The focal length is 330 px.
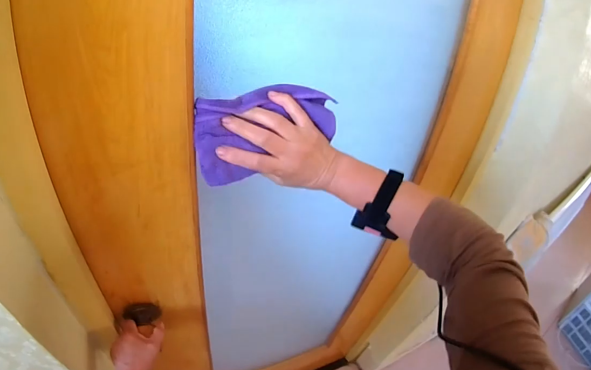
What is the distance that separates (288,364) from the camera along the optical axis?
113.4 cm

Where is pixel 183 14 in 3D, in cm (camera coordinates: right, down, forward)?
(-9.8, -15.3, 25.9)

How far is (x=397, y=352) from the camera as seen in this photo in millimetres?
1269

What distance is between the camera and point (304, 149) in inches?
14.77

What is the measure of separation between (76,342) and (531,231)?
116.4 centimetres

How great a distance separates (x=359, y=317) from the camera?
1226mm

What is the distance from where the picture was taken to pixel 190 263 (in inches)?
19.01

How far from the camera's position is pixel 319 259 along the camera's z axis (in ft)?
3.45

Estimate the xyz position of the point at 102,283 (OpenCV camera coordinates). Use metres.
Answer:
(-0.287, 0.155, 0.427)

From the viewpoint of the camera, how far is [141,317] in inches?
19.47

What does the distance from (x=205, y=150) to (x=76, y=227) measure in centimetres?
20.1

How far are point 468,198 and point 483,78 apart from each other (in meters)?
0.32

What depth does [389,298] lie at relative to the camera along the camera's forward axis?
3.741ft

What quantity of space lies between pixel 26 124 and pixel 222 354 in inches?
60.08

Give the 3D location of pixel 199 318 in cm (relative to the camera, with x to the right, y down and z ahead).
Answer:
(-18.1, 26.5, 59.9)

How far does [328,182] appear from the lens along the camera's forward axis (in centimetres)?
41.0
